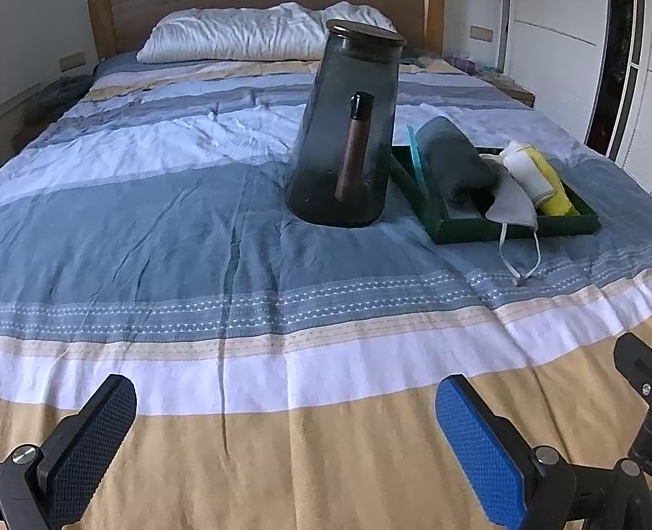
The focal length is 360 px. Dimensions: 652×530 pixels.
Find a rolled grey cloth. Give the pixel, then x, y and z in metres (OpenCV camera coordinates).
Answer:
(452, 160), at (0.165, -0.134, 0.435)

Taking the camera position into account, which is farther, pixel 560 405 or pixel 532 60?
pixel 532 60

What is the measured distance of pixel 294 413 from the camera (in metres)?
0.24

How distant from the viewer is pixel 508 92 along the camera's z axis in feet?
5.15

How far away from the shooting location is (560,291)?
352 millimetres

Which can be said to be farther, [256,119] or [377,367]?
[256,119]

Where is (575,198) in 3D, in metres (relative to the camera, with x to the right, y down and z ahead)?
(0.412, -0.111, 0.481)

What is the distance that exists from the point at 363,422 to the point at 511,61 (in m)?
2.25

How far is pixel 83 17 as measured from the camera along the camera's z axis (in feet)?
3.97

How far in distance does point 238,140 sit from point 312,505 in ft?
1.92

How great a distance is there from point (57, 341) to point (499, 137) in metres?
0.84

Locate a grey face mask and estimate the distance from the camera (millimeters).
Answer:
(513, 204), 394 millimeters

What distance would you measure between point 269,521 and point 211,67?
4.712ft

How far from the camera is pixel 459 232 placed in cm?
39.7

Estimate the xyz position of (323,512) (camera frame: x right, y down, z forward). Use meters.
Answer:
(0.003, 0.156, 0.190)

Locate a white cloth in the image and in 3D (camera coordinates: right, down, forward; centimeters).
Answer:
(527, 170), at (31.7, -14.7, 48.6)

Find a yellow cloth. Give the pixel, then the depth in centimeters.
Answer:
(556, 187), 46.0 centimeters

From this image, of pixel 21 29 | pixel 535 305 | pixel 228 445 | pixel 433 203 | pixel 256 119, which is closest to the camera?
pixel 228 445

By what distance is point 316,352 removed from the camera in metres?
0.28

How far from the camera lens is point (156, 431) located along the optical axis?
0.22 metres

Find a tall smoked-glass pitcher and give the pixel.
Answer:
[350, 129]

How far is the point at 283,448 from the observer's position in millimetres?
222
